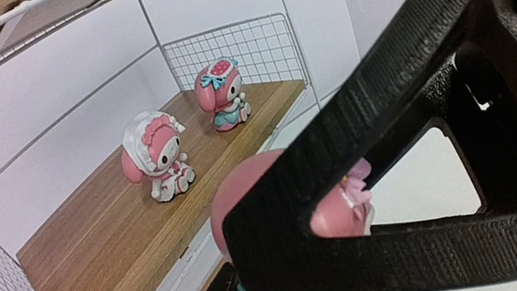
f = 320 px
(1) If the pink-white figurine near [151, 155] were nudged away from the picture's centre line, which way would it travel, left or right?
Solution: Left
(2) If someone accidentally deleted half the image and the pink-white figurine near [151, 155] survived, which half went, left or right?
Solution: Right
